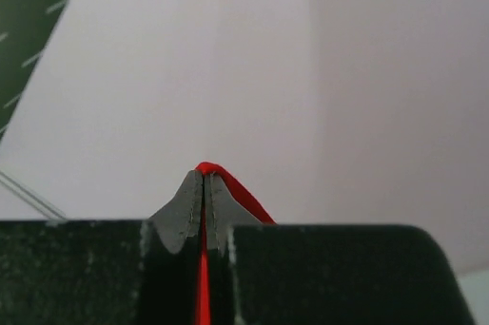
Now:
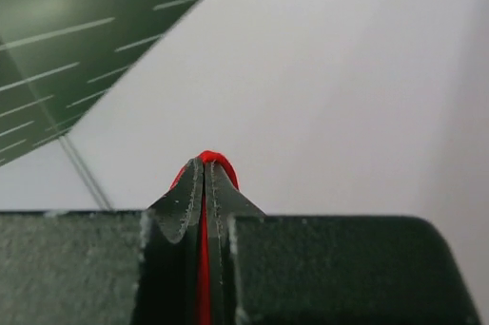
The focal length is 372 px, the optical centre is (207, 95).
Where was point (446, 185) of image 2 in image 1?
[332, 75]
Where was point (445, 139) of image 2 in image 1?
[318, 37]
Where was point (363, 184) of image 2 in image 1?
[271, 98]
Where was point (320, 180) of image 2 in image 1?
[236, 107]
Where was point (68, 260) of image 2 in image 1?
on the gripper
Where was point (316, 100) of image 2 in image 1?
[207, 38]
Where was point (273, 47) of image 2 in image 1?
[155, 3]
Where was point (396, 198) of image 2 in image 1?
[299, 99]
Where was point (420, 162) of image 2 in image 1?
[307, 62]
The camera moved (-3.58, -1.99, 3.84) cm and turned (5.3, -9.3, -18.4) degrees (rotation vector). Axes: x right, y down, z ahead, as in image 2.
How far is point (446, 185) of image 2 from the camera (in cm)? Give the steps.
Same point in image 1: (332, 75)
Lens distortion: too large to triangulate
Depth by eye ≈ 39.2 cm
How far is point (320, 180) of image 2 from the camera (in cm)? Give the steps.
Same point in image 1: (236, 107)
Lens distortion: small
With the camera's turn undone = (236, 107) rotated by (-5.3, 9.3, 18.4) degrees = (286, 161)
Shift in x = 286 - 320 = -34 px
Pixels from centre = 286 - 207 = 79 px
Depth = (focal length * move right - pixels from centre * move ahead) / shift = (372 * (-3.58) - 79 * 3.84) / (-34) = (-1331.76 - 303.36) / (-34) = -1635.12 / (-34) = 48.1 cm
